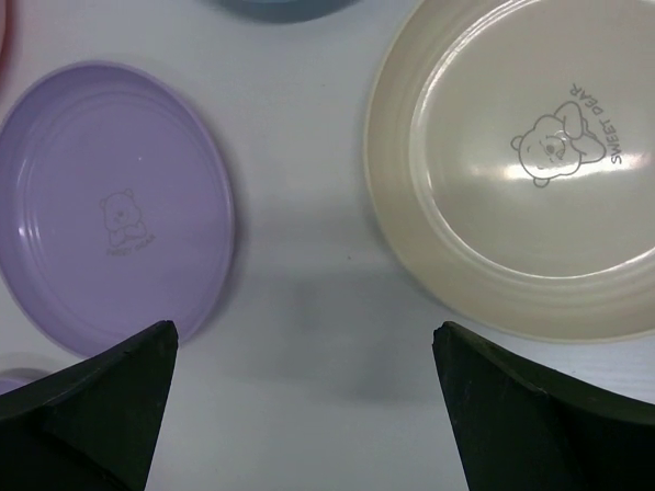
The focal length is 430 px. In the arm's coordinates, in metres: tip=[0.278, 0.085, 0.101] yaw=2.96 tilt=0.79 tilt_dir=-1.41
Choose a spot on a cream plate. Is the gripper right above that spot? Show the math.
Cream plate: pixel (509, 134)
Spot straight below the gripper: (368, 281)
Gap right in the image ~ 0.073 m
Gap up in the image ~ 0.082 m
Image right, in the arm's axes = (cos(yaw), sin(yaw)) = (cos(2.96), sin(2.96)) = (-0.984, 0.181)
Image up, in the arm's axes = (-sin(yaw), cos(yaw)) = (-0.181, -0.984)
Move = gap right * image right + gap up * image up = 0.073 * (-0.984, 0.181) + 0.082 * (-0.181, -0.984) = (-0.087, -0.067) m
New position = tip + move = (0.278, 0.085) + (-0.087, -0.067) = (0.191, 0.018) m
Length of the move = sqrt((-0.087)**2 + (-0.067)**2) = 0.110 m
Lined up (within 0.02 m)? 0.110 >= 0.02, so no
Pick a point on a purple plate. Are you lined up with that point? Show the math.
Purple plate: pixel (110, 202)
Spot straight below the gripper: (368, 281)
Gap right in the image ~ -0.182 m
Gap up in the image ~ 0.050 m
Image right, in the arm's axes = (cos(yaw), sin(yaw)) = (cos(2.96), sin(2.96)) = (-0.984, 0.181)
Image up, in the arm's axes = (-sin(yaw), cos(yaw)) = (-0.181, -0.984)
Move = gap right * image right + gap up * image up = -0.182 * (-0.984, 0.181) + 0.050 * (-0.181, -0.984) = (0.170, -0.082) m
New position = tip + move = (0.278, 0.085) + (0.170, -0.082) = (0.448, 0.003) m
Length of the move = sqrt(0.170**2 + (-0.082)**2) = 0.189 m
Lined up (within 0.02 m)? 0.189 >= 0.02, so no
